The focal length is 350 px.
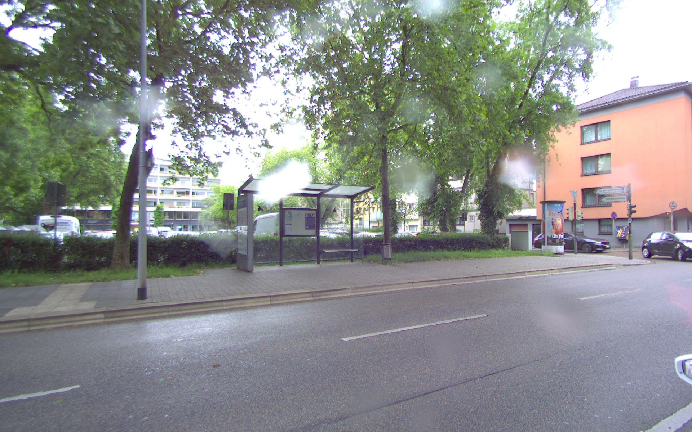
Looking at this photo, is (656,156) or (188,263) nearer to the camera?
(188,263)

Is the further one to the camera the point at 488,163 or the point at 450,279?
the point at 488,163

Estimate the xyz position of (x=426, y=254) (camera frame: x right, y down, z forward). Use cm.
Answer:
(330, 145, 1499)

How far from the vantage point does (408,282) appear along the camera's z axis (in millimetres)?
9631

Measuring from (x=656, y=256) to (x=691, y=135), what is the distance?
16809 millimetres

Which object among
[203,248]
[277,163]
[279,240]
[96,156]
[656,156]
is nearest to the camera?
[203,248]

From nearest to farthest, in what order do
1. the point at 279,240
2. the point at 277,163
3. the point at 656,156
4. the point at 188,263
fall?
1. the point at 188,263
2. the point at 279,240
3. the point at 656,156
4. the point at 277,163

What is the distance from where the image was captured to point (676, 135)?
26922 millimetres

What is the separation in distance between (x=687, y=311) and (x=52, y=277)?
13.8 metres

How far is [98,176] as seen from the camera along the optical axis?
4939cm

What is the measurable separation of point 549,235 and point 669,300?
15914 millimetres

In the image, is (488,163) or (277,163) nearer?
(488,163)

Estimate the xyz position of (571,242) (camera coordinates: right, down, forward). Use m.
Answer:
(14.72, 1.54, 23.39)

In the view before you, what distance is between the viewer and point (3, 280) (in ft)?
27.1

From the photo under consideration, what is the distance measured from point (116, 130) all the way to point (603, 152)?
37.5 metres

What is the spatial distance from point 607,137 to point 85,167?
63391 mm

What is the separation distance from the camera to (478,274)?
11117mm

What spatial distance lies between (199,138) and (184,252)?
5.34m

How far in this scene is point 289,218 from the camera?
13097 millimetres

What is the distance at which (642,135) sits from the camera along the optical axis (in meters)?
28.7

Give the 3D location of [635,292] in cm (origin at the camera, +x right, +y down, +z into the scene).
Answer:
(660, 164, 817)

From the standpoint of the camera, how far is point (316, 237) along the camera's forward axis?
1583 centimetres

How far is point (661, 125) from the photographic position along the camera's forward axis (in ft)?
90.8
